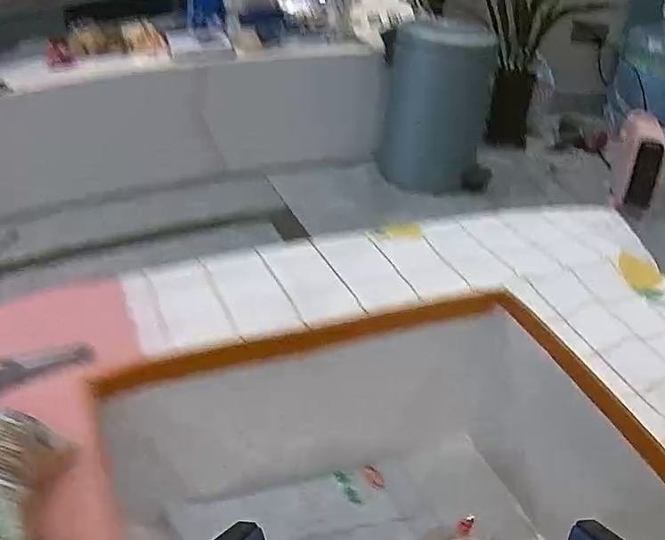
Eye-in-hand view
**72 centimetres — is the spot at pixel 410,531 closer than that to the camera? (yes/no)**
yes

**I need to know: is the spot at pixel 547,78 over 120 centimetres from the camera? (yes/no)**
yes

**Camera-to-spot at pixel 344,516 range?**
approx. 32.0 centimetres

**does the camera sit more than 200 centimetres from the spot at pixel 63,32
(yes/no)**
no

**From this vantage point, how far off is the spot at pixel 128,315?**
approx. 46.2 centimetres

